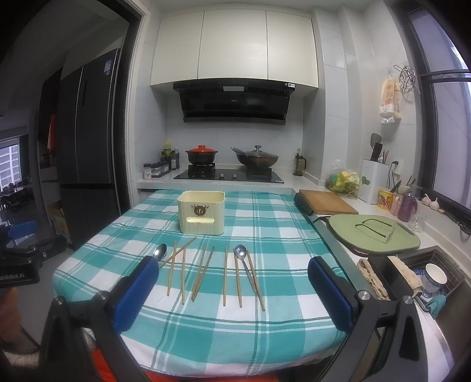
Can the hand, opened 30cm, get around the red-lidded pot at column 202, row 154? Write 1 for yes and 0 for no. 1
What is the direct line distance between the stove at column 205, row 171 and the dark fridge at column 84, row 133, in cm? The distance of the stove at column 205, row 171 from the dark fridge at column 84, row 133 is about 105.1cm.
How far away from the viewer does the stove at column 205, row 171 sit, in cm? As far as I can tell, the stove at column 205, row 171 is 133.8cm from the camera.
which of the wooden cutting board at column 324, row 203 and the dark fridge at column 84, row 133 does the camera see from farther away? Between the wooden cutting board at column 324, row 203 and the dark fridge at column 84, row 133, the object deeper in the scene is the dark fridge.
